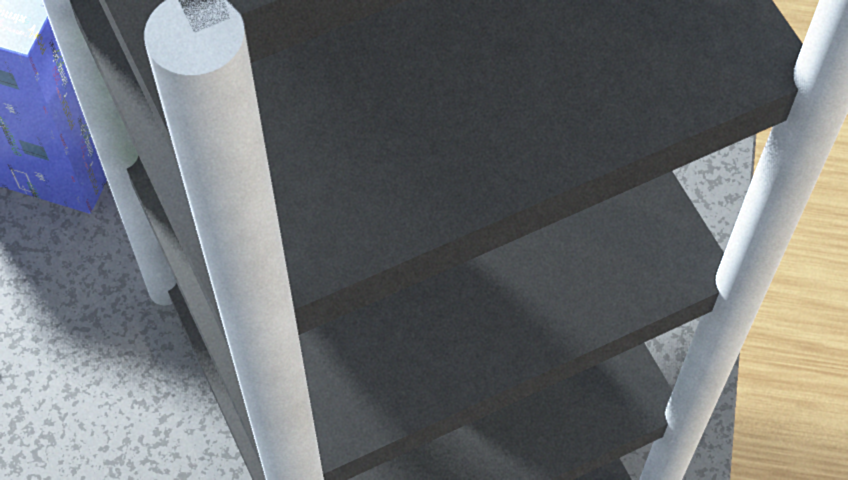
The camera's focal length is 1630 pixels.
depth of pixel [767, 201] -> 53.9 cm
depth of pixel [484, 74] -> 48.5 cm
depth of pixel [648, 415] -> 74.2 cm
